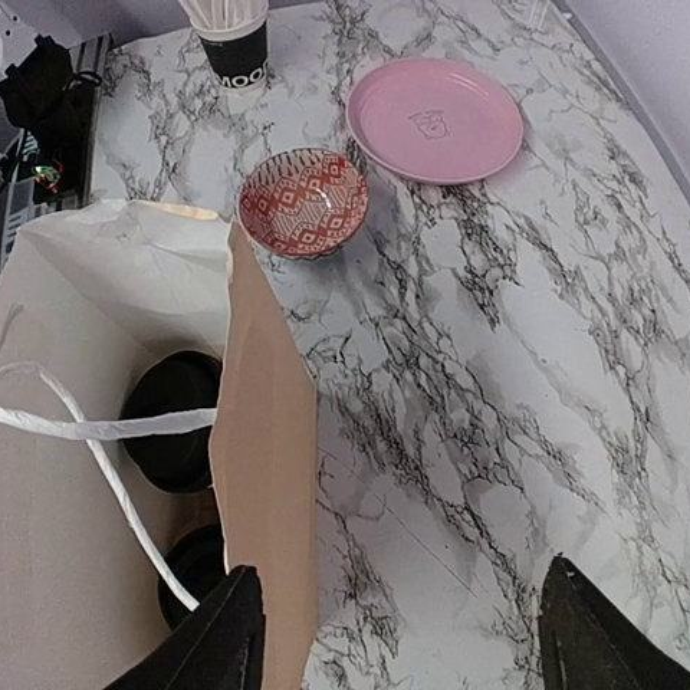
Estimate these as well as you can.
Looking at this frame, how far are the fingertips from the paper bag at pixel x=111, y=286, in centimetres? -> 20.5
